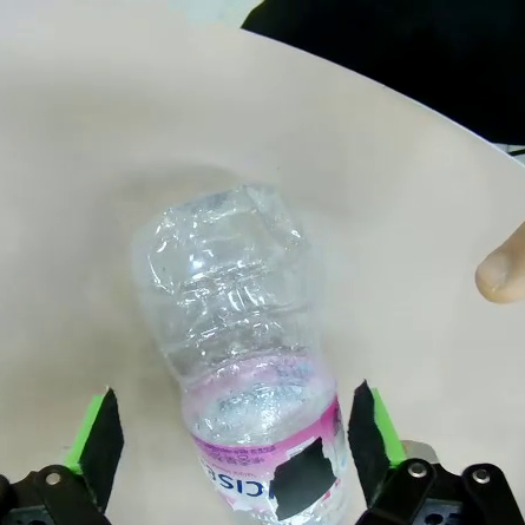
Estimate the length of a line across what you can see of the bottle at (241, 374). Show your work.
Actual size: about 4.5 cm
Endpoints: (180, 386), (324, 360)
Apparent size = sqrt((324 - 180)^2 + (386 - 360)^2) = 146 px
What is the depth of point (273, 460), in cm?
12.1
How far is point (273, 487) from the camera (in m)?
0.124
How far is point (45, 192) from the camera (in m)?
0.142
